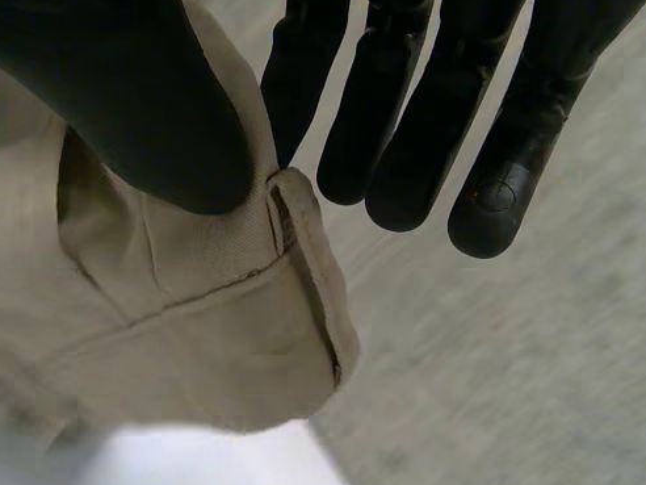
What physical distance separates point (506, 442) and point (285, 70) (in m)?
0.563

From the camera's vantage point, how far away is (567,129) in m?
0.611

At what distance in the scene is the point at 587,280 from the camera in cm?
57.6

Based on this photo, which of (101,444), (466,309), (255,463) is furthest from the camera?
(466,309)

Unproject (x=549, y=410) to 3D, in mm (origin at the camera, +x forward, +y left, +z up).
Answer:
(570, -252, -187)

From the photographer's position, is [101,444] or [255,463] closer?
[101,444]

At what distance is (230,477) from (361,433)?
0.219 m

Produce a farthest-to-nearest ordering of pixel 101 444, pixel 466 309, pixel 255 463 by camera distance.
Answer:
pixel 466 309 > pixel 255 463 > pixel 101 444

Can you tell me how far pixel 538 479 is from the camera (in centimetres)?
56.3

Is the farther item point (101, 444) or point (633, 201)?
point (633, 201)

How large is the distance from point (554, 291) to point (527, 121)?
525mm

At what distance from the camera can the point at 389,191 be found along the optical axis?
12.8 centimetres

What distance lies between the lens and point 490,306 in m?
0.615

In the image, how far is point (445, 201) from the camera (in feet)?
2.165

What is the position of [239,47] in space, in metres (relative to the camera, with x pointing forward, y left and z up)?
(0.848, 0.137, 0.319)

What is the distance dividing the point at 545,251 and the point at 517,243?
0.032m

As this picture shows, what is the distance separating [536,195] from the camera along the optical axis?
615 mm

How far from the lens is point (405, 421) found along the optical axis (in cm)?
63.5

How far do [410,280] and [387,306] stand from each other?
45mm

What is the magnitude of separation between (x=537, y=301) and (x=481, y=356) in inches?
3.61

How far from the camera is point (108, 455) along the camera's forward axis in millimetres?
397

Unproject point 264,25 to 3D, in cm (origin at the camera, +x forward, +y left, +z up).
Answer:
(83.3, 9.4, 35.0)

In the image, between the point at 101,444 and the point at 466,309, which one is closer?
the point at 101,444
